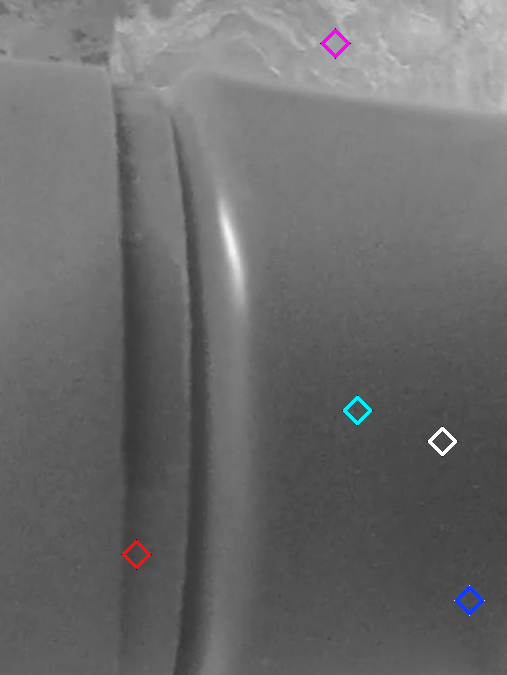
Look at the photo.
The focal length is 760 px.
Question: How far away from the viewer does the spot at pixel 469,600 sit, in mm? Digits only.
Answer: 50

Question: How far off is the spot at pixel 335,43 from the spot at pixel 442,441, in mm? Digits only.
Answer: 410

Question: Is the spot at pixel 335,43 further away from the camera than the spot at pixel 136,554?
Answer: yes

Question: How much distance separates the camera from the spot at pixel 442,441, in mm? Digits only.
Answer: 47

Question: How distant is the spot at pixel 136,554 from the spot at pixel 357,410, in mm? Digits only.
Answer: 16

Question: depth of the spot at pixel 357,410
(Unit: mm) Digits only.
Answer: 46

